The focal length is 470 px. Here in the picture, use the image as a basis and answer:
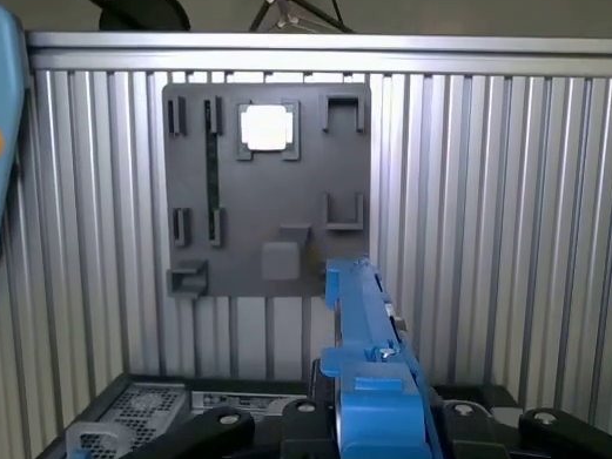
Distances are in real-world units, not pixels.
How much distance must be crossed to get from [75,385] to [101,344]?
0.058 m

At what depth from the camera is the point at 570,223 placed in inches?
18.30

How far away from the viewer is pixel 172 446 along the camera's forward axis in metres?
0.095

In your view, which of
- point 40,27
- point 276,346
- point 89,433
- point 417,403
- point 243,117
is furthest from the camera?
point 40,27

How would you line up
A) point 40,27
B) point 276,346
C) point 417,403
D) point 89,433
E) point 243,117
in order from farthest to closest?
point 40,27 → point 276,346 → point 243,117 → point 89,433 → point 417,403

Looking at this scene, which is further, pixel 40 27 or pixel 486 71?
pixel 40 27

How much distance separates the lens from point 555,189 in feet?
1.518

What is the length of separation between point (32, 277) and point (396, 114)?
416 millimetres

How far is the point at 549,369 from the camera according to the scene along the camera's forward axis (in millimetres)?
481

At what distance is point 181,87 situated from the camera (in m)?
0.466

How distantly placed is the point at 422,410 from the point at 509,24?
132.2 centimetres

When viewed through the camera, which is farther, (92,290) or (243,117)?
(92,290)

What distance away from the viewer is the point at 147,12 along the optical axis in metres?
1.169

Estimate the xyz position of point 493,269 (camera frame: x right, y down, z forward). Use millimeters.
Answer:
(195, 41, 474)

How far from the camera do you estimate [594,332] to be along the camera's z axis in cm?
47.6

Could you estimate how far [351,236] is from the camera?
47.3 cm

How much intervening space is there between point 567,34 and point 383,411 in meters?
1.382

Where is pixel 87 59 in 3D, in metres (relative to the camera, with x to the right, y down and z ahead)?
(-0.218, -0.170, 0.472)

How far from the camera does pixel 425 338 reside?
1.591 ft

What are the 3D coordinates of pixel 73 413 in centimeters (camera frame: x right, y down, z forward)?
(-25.6, 20.3, 51.7)

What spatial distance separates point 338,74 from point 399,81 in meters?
0.061

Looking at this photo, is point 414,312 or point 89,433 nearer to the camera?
point 89,433

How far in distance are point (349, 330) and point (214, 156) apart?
0.345 metres
